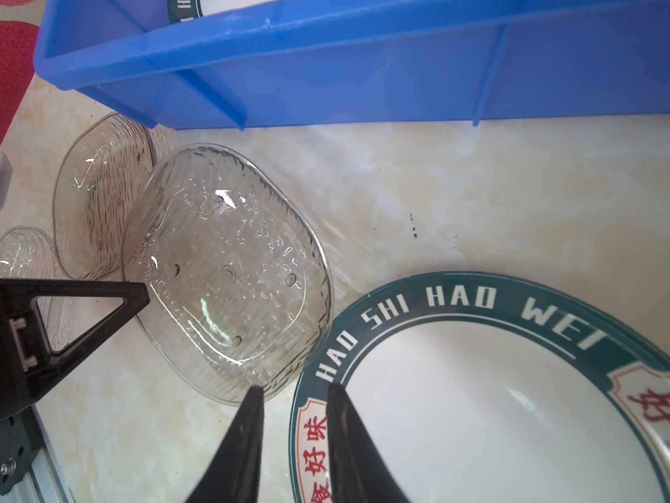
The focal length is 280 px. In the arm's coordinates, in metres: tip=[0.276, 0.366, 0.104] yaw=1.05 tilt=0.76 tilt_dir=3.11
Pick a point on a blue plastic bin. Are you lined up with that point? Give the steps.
Blue plastic bin: at (558, 70)
Going straight down, the gripper lands at: (346, 357)
Error right in the image ≈ 0.099 m
Error up in the image ≈ 0.113 m
Image right, in the arm's axes = (cos(yaw), sin(yaw)) = (cos(1.05), sin(1.05)) = (0.498, 0.867)
Image up, in the arm's axes = (-sin(yaw), cos(yaw)) = (-0.867, 0.498)
Move = error right × image right + error up × image up = 0.099 × (0.498, 0.867) + 0.113 × (-0.867, 0.498) = (-0.049, 0.142) m
Goal = tip + move = (0.276, 0.366) + (-0.049, 0.142) = (0.227, 0.508) m
Distance to move = √((-0.049)² + 0.142²) = 0.150 m
Lined up (within 0.02 m)? 0.150 ≥ 0.02, so no
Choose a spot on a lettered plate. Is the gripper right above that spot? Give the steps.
Lettered plate: at (513, 396)
Going straight down, the gripper lands at: (346, 357)
Error right in the image ≈ 0.079 m
Error up in the image ≈ -0.013 m
Image right, in the arm's axes = (cos(yaw), sin(yaw)) = (cos(1.05), sin(1.05)) = (0.498, 0.867)
Image up, in the arm's axes = (-sin(yaw), cos(yaw)) = (-0.867, 0.498)
Move = error right × image right + error up × image up = 0.079 × (0.498, 0.867) + (-0.013) × (-0.867, 0.498) = (0.051, 0.062) m
Goal = tip + move = (0.276, 0.366) + (0.051, 0.062) = (0.327, 0.428) m
Distance to move = √(0.051² + 0.062²) = 0.080 m
Lined up (within 0.02 m)? 0.080 ≥ 0.02, so no
